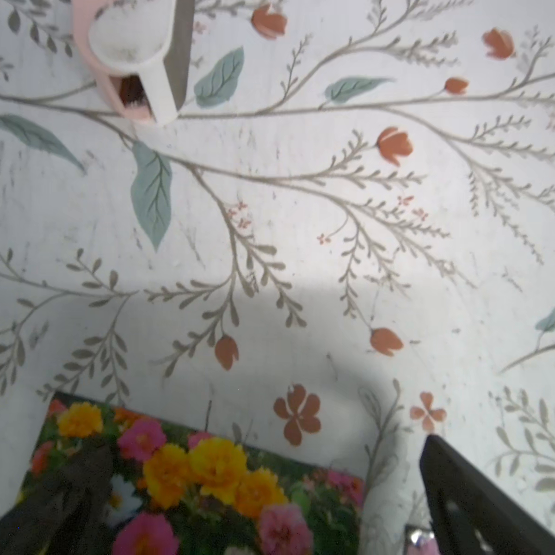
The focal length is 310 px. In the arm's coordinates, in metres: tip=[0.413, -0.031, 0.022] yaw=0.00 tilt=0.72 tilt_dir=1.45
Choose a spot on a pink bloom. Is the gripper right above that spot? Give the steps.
Pink bloom: pixel (286, 536)
Spot straight below the gripper: (258, 447)
Error right in the image ≈ 0.009 m
Error up in the image ≈ -0.025 m
Image right, in the arm's axes = (cos(yaw), sin(yaw)) = (cos(0.00), sin(0.00)) = (1.000, 0.000)
Image up, in the arm's axes = (-sin(yaw), cos(yaw)) = (0.000, 1.000)
Move = error right × image right + error up × image up = 0.009 × (1.000, 0.000) + (-0.025) × (0.000, 1.000) = (0.009, -0.025) m
New position = tip + move = (0.413, -0.031) + (0.009, -0.025) = (0.422, -0.056) m
Length of the move = √(0.009² + (-0.025)²) = 0.027 m
Lined up (within 0.02 m)? 0.027 ≥ 0.02, so no
